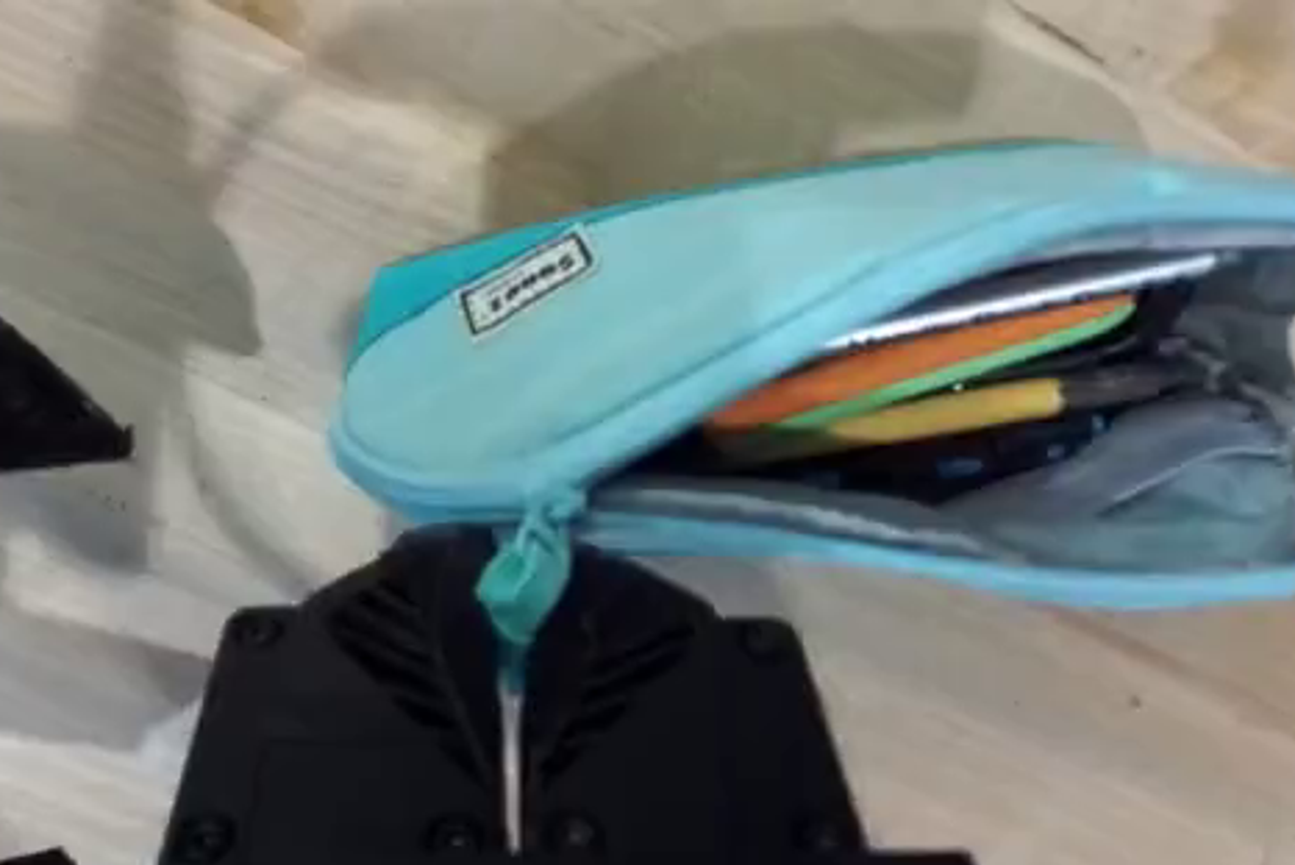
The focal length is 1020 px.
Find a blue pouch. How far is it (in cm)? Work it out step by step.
Pixel: (562, 335)
Endpoints: (341, 412), (1290, 365)
Size in the image = sqrt((1290 - 341)^2 + (412 - 365)^2) = 950 px
Physical size: about 22.9 cm
Depth = focal length * physical size / size in the image = 1020 * 22.9 / 950 = 24.6 cm
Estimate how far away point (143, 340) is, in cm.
28.5
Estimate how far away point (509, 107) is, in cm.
26.5
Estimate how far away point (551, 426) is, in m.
0.212
